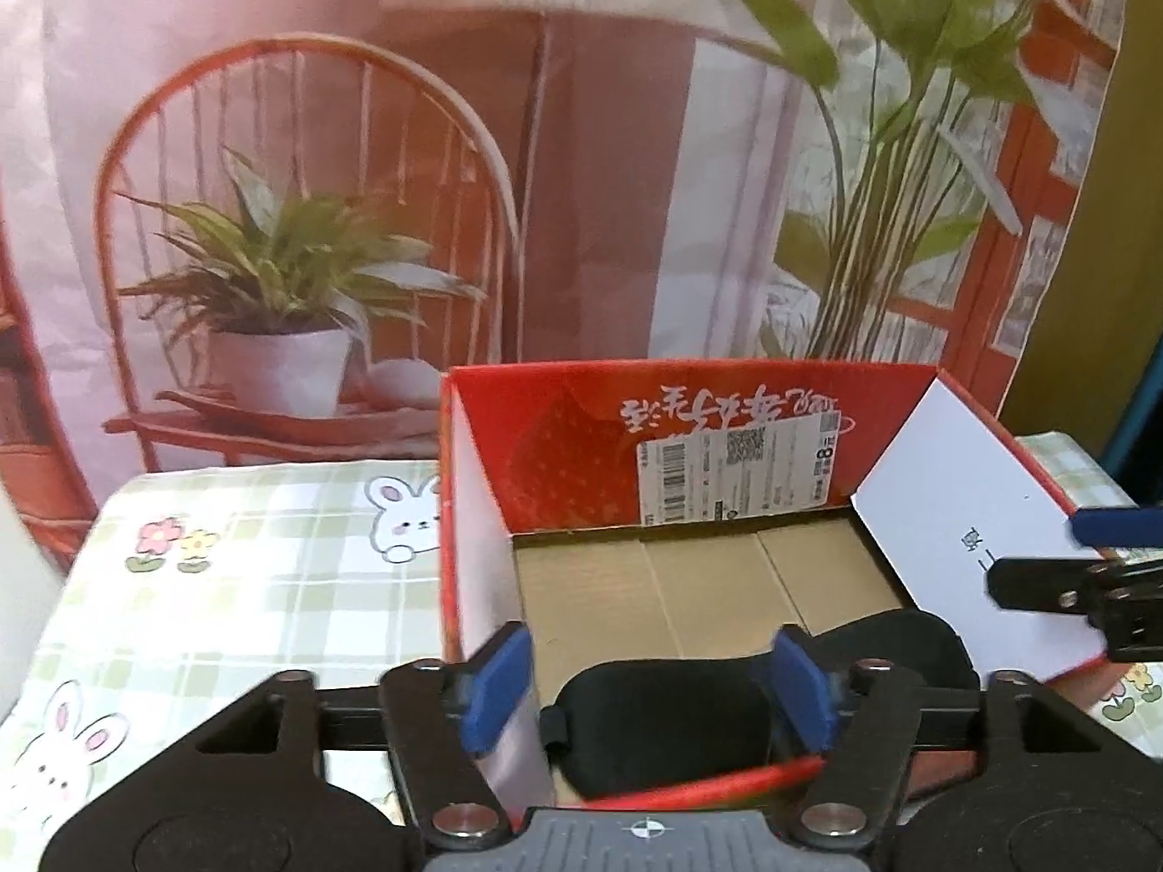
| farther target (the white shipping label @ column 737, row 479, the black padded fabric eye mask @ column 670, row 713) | white shipping label |
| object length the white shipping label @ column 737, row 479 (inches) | 5.1 |
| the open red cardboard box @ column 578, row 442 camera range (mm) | 340 |
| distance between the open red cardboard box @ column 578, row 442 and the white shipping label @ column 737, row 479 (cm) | 10.5 |
